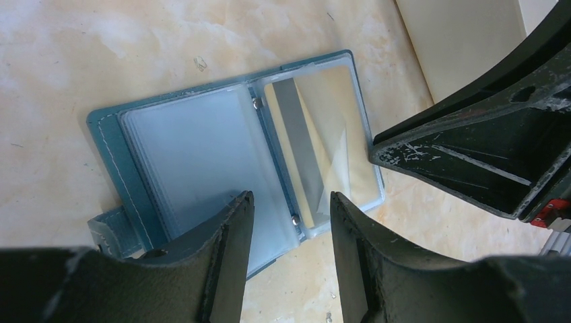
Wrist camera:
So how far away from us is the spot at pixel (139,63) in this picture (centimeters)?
Somewhere near 13.2 cm.
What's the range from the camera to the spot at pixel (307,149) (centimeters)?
The spot at pixel (307,149) sits about 17.0 cm away.
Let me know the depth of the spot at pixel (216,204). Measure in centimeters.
I'd estimate 14.6 cm.
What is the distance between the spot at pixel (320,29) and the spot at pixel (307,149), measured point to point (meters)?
I'd say 0.088 m.
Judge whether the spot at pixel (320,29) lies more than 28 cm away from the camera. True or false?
False.
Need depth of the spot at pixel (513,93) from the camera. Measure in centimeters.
Close to 12.7 cm.
